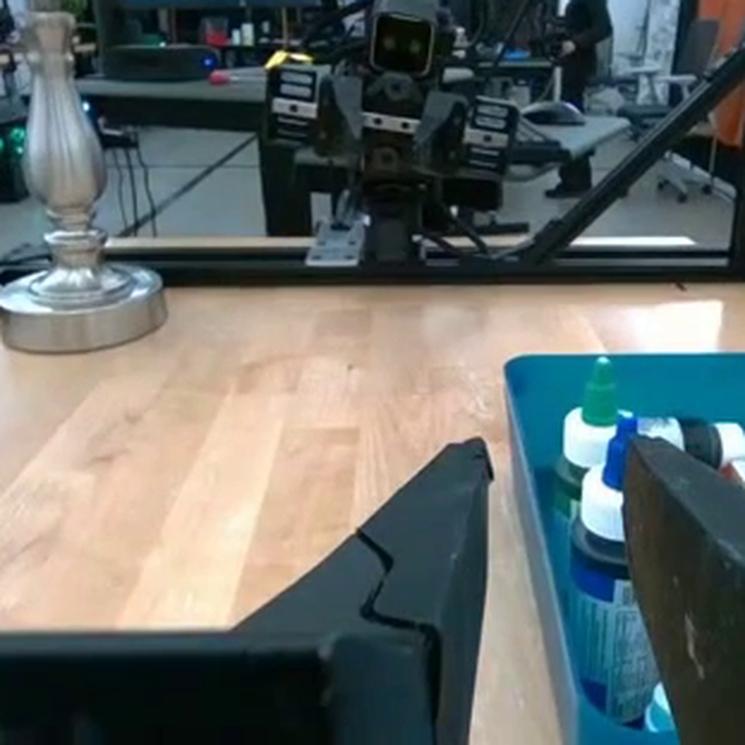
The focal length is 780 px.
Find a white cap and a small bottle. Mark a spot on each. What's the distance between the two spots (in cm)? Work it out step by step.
White cap: at (600, 497), depth ≈ 26.4 cm
Small bottle: at (616, 662), depth ≈ 27.1 cm
Difference in the image plane ≈ 6.0 cm
Depth difference = 27.1 - 26.4 = 0.7 cm
Total distance = √(difference in the image plane² + depth difference²) = √(6.0² + 0.7²) = 6.0 cm
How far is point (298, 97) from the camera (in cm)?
55.5
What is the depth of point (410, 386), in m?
0.56
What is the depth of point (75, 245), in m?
0.62
